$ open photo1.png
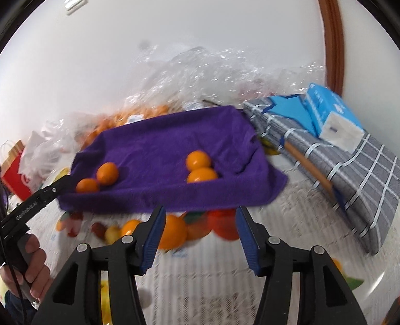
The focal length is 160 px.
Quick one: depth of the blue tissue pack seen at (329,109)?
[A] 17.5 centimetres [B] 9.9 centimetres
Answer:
[A] 17.5 centimetres
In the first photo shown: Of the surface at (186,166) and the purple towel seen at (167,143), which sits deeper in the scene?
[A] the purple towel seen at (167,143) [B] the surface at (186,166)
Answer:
[A] the purple towel seen at (167,143)
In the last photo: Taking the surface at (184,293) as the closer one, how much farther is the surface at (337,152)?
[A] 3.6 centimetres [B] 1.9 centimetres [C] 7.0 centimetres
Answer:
[C] 7.0 centimetres
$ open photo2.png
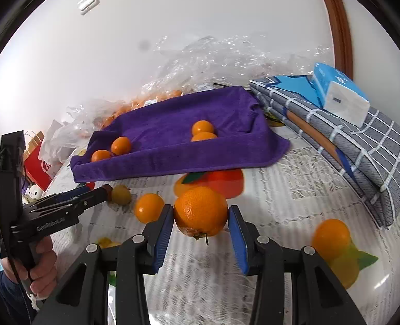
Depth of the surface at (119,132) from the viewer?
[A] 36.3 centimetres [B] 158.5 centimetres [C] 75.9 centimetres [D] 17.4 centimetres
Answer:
[A] 36.3 centimetres
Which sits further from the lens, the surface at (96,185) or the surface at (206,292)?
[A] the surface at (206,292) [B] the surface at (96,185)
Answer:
[B] the surface at (96,185)
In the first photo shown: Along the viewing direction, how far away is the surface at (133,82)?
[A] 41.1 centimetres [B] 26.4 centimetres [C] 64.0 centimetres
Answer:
[A] 41.1 centimetres
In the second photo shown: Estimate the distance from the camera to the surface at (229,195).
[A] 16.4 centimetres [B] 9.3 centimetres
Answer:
[A] 16.4 centimetres
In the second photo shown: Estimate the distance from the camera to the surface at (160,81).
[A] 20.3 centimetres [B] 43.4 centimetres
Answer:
[B] 43.4 centimetres
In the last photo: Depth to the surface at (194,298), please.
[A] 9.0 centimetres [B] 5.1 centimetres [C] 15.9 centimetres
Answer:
[A] 9.0 centimetres
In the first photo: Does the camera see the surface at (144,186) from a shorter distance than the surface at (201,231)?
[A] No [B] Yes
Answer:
[A] No
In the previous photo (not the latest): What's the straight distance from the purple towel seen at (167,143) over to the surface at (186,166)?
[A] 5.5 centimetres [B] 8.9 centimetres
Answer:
[B] 8.9 centimetres
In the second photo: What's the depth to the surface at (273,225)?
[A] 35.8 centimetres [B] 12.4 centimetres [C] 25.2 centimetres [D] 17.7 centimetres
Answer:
[B] 12.4 centimetres
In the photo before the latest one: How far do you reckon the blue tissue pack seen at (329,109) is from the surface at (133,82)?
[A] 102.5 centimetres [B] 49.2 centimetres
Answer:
[B] 49.2 centimetres
